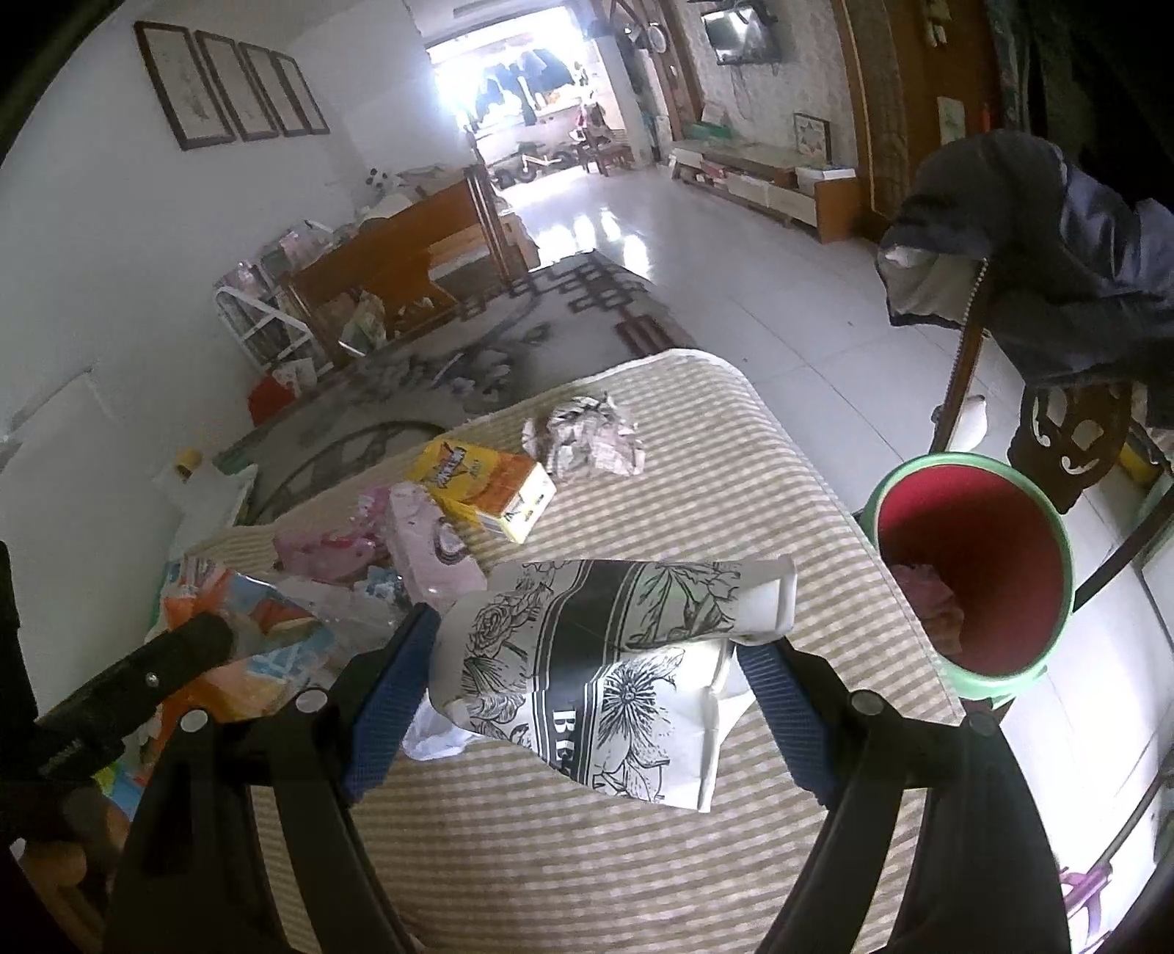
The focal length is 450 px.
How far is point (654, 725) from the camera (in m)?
0.104
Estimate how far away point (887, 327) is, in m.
1.423
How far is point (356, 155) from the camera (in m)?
2.326
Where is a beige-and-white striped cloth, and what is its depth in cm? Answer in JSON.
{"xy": [491, 853], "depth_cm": 20.2}
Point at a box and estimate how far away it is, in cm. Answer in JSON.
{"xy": [503, 492], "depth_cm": 32.6}
